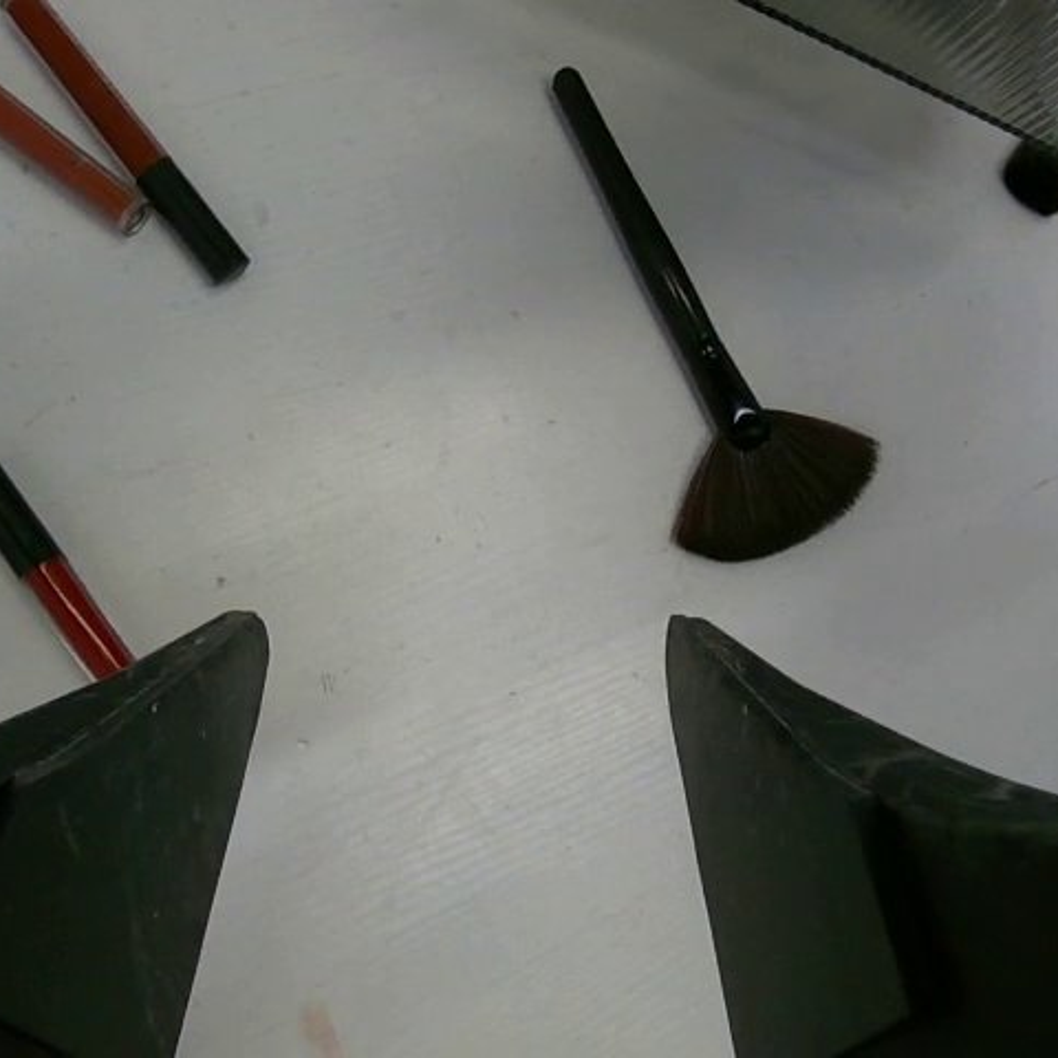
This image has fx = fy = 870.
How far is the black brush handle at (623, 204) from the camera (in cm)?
30.8
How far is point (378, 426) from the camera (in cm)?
28.1
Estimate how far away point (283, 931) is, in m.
0.259
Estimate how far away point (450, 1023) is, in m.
0.270
